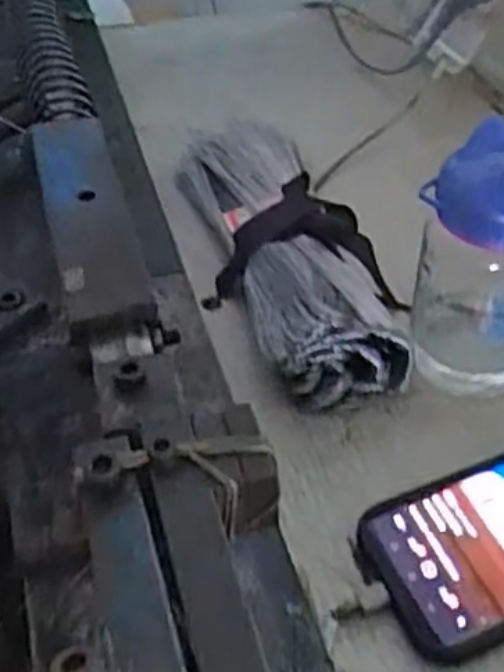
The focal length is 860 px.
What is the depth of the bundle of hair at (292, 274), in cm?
53.2
